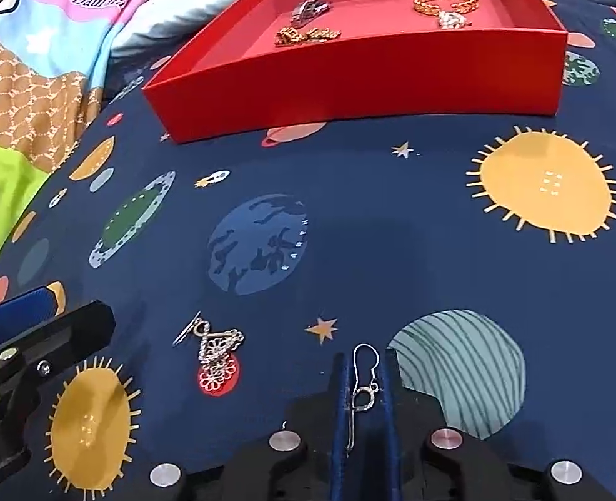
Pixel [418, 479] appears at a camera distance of 0.064 m.
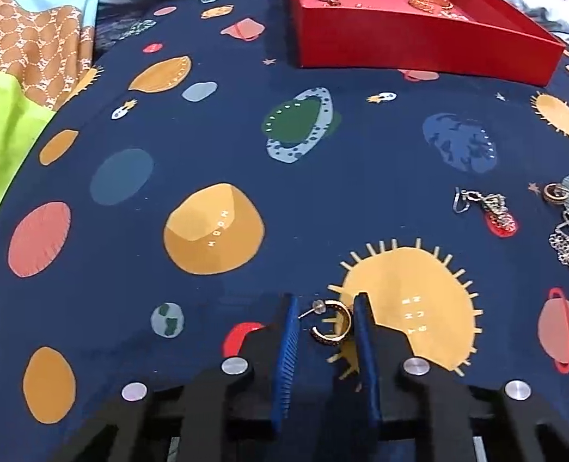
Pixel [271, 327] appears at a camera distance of 0.102 m.
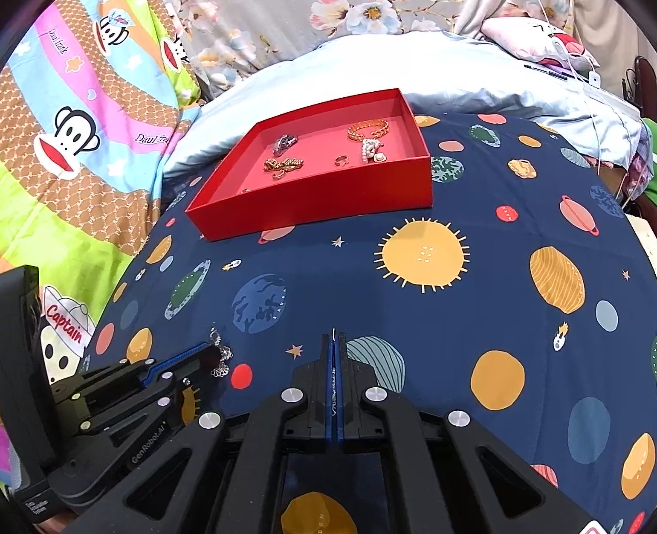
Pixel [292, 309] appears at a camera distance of 0.192 m.
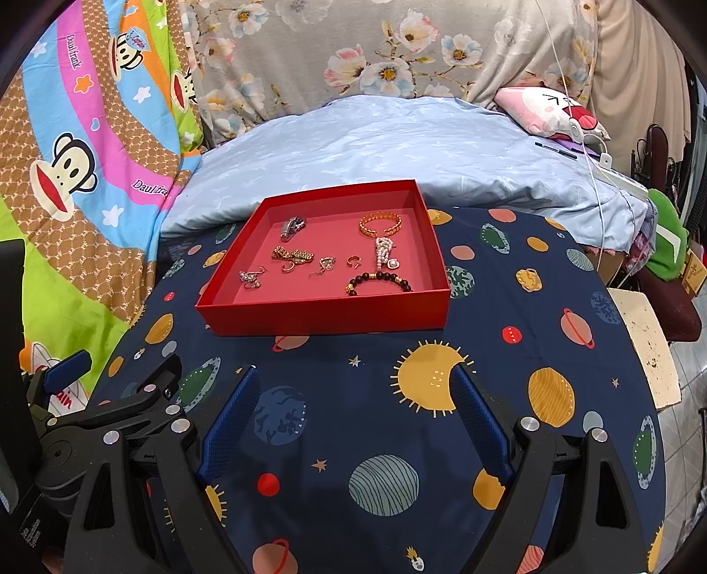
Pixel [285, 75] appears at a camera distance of 0.821 m.
